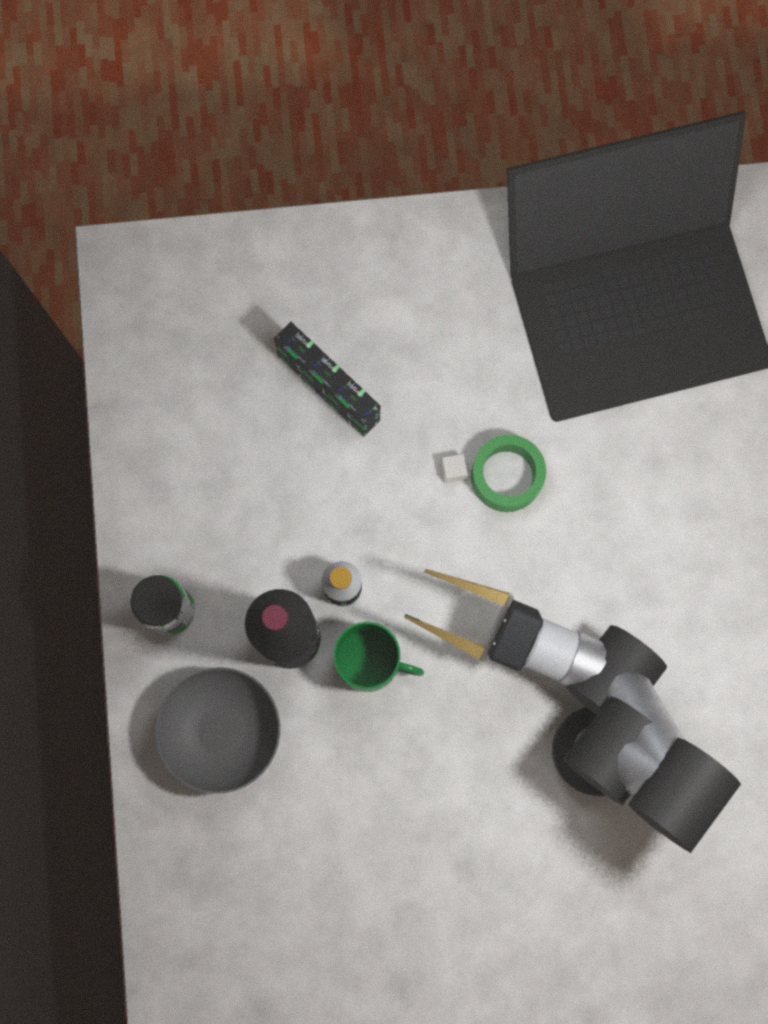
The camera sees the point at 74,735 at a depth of 2.33 m.
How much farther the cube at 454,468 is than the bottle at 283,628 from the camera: 0.30 m.
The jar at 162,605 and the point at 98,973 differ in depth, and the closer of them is the jar at 162,605.
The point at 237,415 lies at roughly 2.01 m from the camera.
